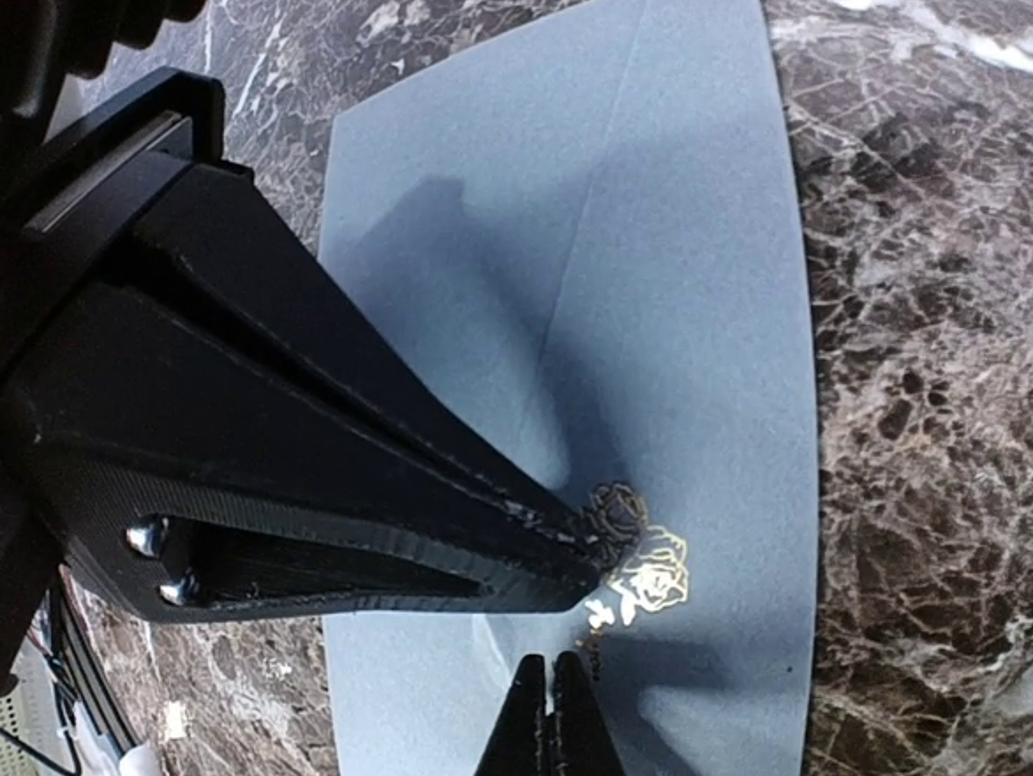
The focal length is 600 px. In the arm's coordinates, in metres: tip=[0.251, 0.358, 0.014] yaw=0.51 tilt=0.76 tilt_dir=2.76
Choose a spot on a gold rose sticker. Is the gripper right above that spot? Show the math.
Gold rose sticker: pixel (647, 581)
Where the gripper would land: (565, 667)
Offset right in the picture ≈ 0.016 m
Offset up in the picture ≈ 0.018 m
Picture right, in the arm's axes = (cos(yaw), sin(yaw)) = (cos(0.51), sin(0.51)) = (0.873, 0.488)
Picture up, in the arm's axes = (-sin(yaw), cos(yaw)) = (-0.488, 0.873)
Move = offset right * picture right + offset up * picture up = 0.016 * (0.873, 0.488) + 0.018 * (-0.488, 0.873) = (0.005, 0.024) m
Goal = tip + move = (0.251, 0.358) + (0.005, 0.024) = (0.256, 0.382) m
Length of the move = sqrt(0.005^2 + 0.024^2) = 0.025 m
Lined up (within 0.02 m)? 0.025 >= 0.02, so no
